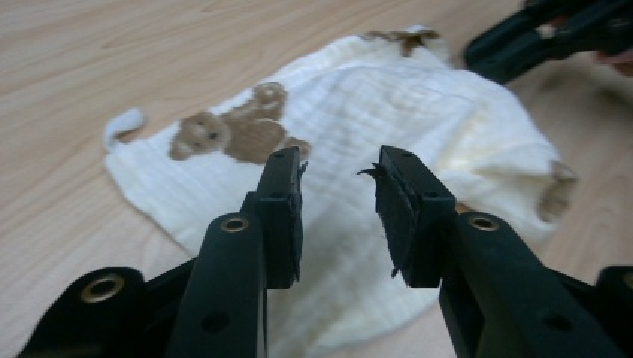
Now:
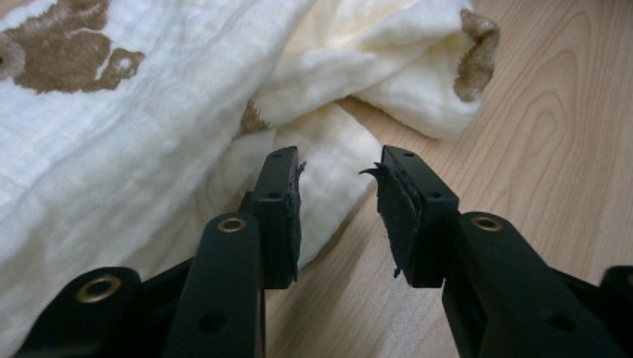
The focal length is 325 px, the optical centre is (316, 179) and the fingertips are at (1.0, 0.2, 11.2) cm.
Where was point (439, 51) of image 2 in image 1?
[527, 181]
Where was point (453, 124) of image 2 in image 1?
[531, 235]
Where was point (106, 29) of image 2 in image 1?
[282, 120]
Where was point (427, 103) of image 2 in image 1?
[513, 216]
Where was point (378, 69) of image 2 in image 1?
[482, 187]
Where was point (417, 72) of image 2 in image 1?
[508, 193]
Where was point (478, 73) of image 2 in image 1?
[556, 204]
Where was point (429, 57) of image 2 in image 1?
[518, 184]
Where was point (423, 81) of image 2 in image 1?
[512, 200]
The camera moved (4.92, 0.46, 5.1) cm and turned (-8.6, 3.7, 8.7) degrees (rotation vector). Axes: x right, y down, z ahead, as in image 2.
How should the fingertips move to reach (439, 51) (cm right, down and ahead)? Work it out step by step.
Same point in image 1: (527, 181)
Lens distortion: small
With the camera's turn undone = (527, 181) rotated by (8.6, -3.7, -8.7) degrees = (496, 103)
Disparity in x = 496 - 439 = 57 px
Pixels from centre = 496 - 316 = 180 px
Depth = (focal length * move right - pixels from centre * move ahead) / disparity = (325 * 4.92 - 180 * 5.1) / 57 = (1599 - 918) / 57 = 681 / 57 = 11.9 cm
Right of the camera = (x - centre x) * depth / focal length = (439 - 316) * 11.9 / 325 = 4.5 cm
Down from the camera = (y - centre y) * depth / focal length = (51 - 179) * 11.9 / 325 = -4.7 cm
From the fingertips = (right, down, depth) - fingertips = (4.5, -4.7, 11.9) - (1.0, 0.2, 11.2) = (3.5, -4.9, 0.7) cm
Between the fingers? no
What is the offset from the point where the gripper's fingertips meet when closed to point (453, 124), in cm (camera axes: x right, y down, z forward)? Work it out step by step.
Same point in image 1: (531, 235)
Lens distortion: small
With the camera's turn undone = (531, 235) rotated by (8.6, -3.7, -8.7) degrees = (503, 155)
Disparity in x = 503 - 453 = 50 px
Pixels from centre = 503 - 316 = 187 px
Depth = (focal length * move right - pixels from centre * move ahead) / disparity = (325 * 4.92 - 187 * 5.1) / 50 = (1599 - 953.7) / 50 = 645.3 / 50 = 12.9 cm
Right of the camera = (x - centre x) * depth / focal length = (453 - 316) * 12.9 / 325 = 5.4 cm
Down from the camera = (y - centre y) * depth / focal length = (124 - 179) * 12.9 / 325 = -2.2 cm
From the fingertips = (right, down, depth) - fingertips = (5.4, -2.2, 12.9) - (1.0, 0.2, 11.2) = (4.4, -2.4, 1.7) cm
Between the fingers? no
